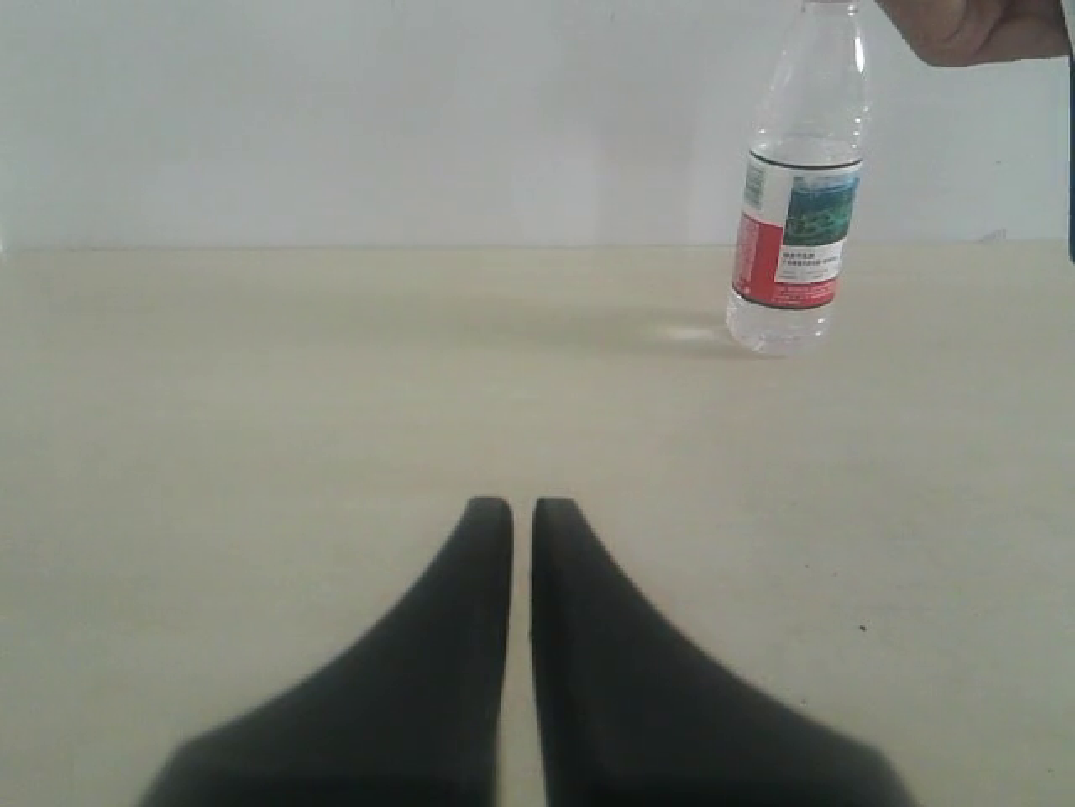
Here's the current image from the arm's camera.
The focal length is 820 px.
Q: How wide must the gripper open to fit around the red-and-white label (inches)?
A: 2.3 inches
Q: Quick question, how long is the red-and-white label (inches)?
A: 3.3 inches
